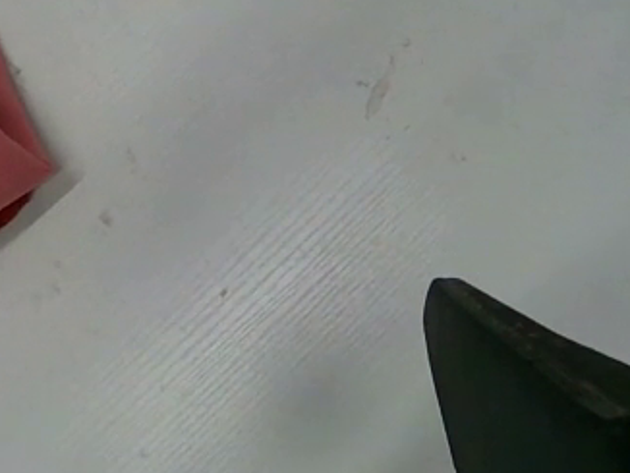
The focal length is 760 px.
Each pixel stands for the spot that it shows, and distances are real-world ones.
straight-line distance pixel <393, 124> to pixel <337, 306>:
8 centimeters
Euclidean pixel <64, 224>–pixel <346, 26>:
15 centimeters
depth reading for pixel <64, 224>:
33 centimeters
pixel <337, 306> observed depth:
31 centimeters
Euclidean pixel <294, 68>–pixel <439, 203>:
9 centimeters
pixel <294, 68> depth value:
33 centimeters
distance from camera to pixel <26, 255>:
33 centimeters
